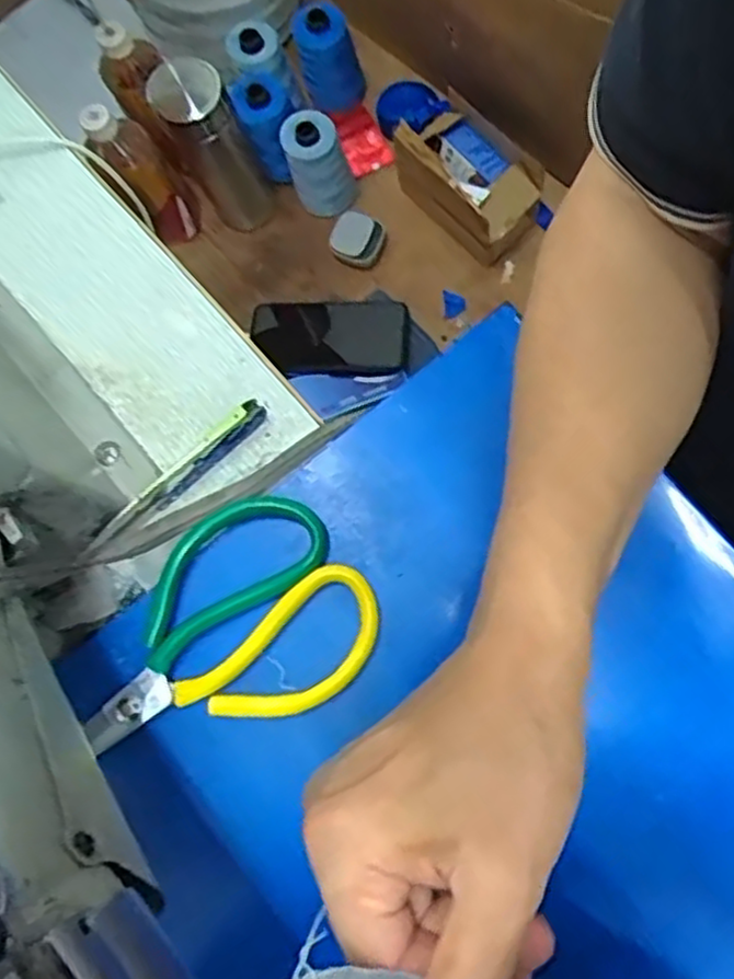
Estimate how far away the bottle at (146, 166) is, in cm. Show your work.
Endpoints: (86, 105), (193, 238)
Physical size ≈ 18.3 cm
Size in the image = sqrt((193 - 86)^2 + (238 - 105)^2) = 171 px
Focal length ≈ 770 px
Distance from the camera = focal length * physical size / size in the image = 770 * 18.3 / 171 = 82.4 cm
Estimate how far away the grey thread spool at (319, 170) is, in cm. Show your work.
Endpoints: (295, 112), (336, 217)
Physical size ≈ 12.6 cm
Size in the image = sqrt((336 - 295)^2 + (217 - 112)^2) = 113 px
Distance from the camera = focal length * physical size / size in the image = 770 * 12.6 / 113 = 85.9 cm
